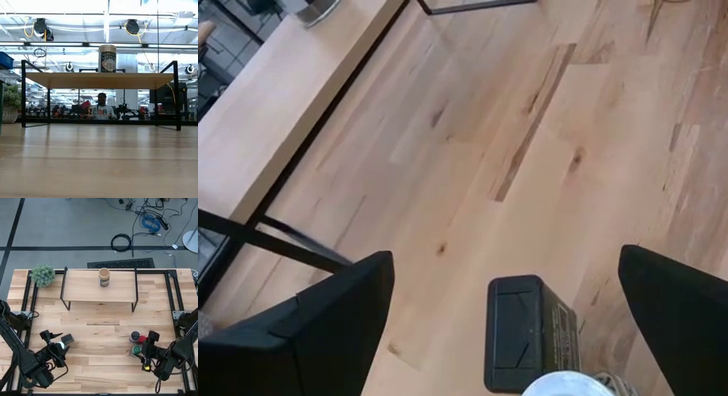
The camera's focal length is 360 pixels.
Query: how to center the jaws on the dark square tin at 524,332? left or right, up or down, how much
Answer in a sentence.
Result: Jog 1.6 centimetres to the right and 6.5 centimetres down.
Query: Ignoring left-right and up-down, how far ahead of the fingers along the tool axis is the dark square tin at 524,332? Tell me briefly.
Result: Around 4.9 centimetres forward.
